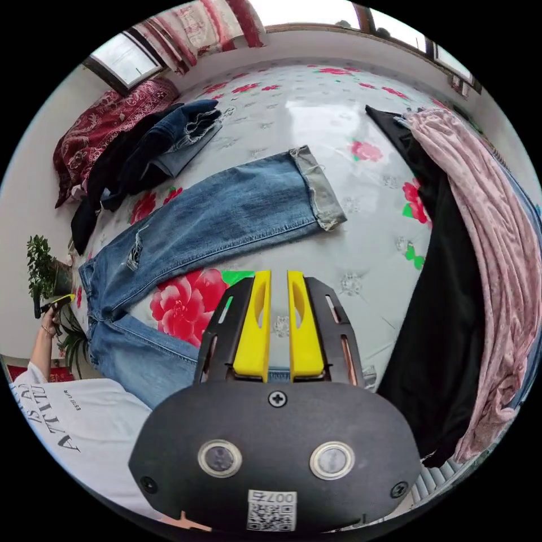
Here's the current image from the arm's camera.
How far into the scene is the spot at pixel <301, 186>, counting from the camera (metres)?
Its depth is about 0.232 m.
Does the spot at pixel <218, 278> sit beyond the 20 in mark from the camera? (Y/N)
N
